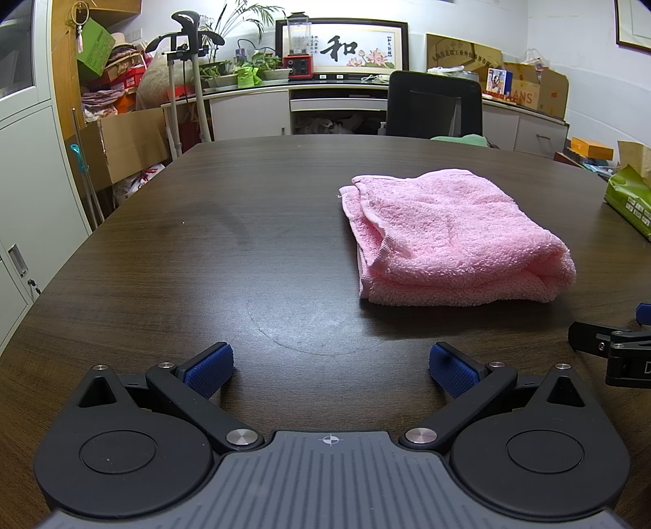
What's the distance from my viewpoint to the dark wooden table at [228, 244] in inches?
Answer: Roughly 9.6 inches
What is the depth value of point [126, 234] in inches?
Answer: Roughly 10.4 inches
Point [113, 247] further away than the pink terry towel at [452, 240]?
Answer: Yep
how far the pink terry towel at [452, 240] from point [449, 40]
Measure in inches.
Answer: Roughly 83.9 inches
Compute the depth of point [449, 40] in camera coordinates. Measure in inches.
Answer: Roughly 58.1 inches
